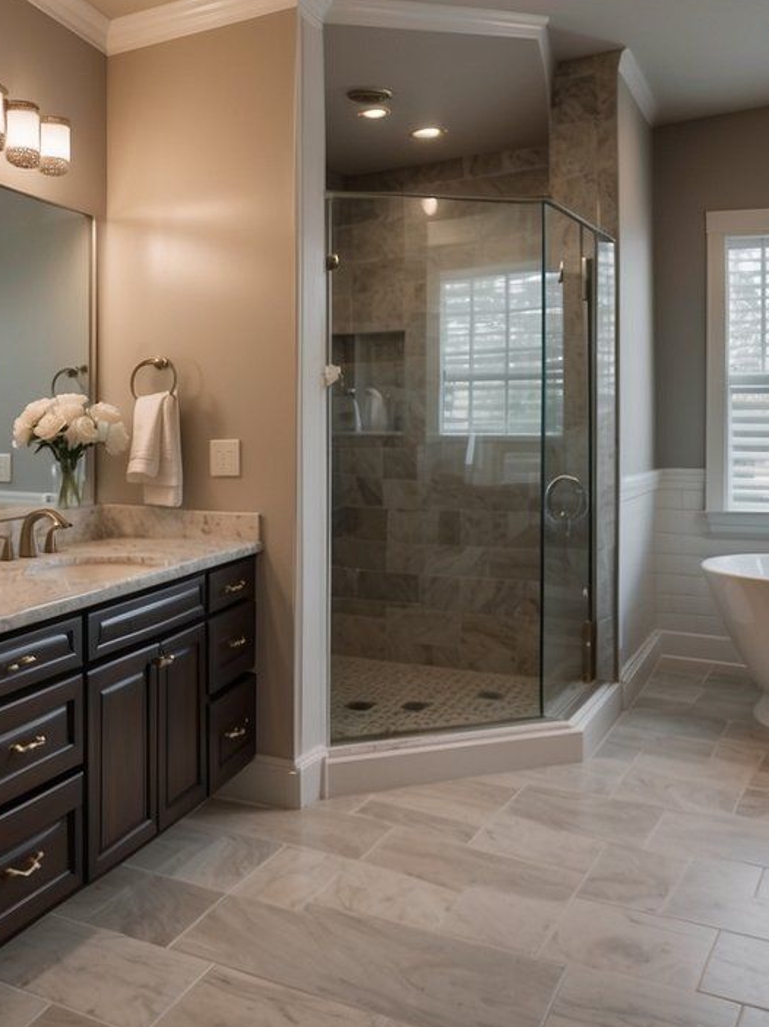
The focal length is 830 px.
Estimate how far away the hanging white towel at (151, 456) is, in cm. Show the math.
Edges: (156, 392), (155, 506)
True span ≈ 38.6 cm
Span in pixels = √((156 − 155)² + (506 − 392)²) = 114 px
Distance = focal length × true span / span in pixels = 830 × 38.6 / 114 = 281.0 cm
